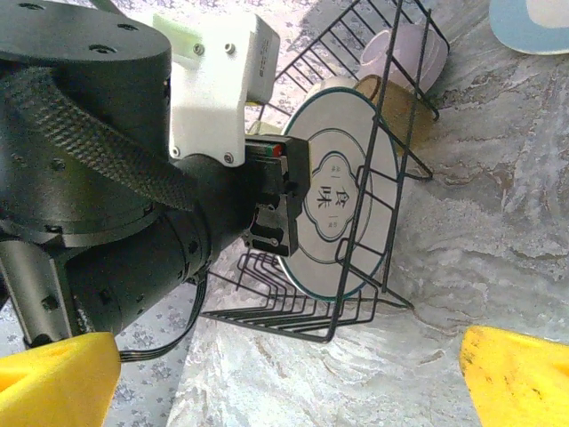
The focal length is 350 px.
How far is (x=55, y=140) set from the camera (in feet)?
0.278

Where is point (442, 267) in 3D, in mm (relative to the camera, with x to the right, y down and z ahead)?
(149, 51, 329)

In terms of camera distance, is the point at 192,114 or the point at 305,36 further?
the point at 305,36

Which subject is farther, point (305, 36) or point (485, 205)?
point (305, 36)

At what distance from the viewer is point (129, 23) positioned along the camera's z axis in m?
0.115

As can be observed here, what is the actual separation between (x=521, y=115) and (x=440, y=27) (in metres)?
0.241

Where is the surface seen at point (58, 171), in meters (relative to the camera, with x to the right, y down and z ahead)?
(-0.062, -0.012, 0.094)

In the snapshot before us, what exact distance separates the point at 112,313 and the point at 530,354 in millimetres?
130

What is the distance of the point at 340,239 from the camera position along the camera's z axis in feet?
1.047

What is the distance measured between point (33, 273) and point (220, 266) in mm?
745

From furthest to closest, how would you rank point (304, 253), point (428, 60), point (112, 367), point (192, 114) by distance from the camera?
point (428, 60) > point (304, 253) > point (192, 114) > point (112, 367)

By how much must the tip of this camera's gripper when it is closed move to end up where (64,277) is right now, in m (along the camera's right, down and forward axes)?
(-0.075, -0.014, 0.021)

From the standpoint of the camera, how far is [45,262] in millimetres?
112

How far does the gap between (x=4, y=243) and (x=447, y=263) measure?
1.074 feet

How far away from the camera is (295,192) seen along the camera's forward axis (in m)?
0.201

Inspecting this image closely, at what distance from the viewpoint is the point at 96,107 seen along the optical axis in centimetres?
8.7

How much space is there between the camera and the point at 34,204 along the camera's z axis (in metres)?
0.100

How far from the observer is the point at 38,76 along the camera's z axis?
78mm

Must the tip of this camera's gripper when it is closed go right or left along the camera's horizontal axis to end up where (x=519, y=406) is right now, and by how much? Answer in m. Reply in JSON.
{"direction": "right", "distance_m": 0.048}

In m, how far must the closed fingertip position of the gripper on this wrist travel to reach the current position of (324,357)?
0.351

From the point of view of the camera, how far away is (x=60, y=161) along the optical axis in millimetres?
93

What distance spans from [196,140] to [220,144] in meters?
0.017

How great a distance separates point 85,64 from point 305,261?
23.0 cm

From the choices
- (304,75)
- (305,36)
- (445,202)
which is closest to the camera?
(445,202)

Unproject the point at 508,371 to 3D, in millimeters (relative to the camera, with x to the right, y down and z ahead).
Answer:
(49, 35, 75)

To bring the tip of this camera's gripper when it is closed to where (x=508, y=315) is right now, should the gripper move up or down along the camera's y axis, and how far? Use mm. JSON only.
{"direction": "down", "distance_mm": 42}

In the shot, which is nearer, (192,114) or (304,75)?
(192,114)
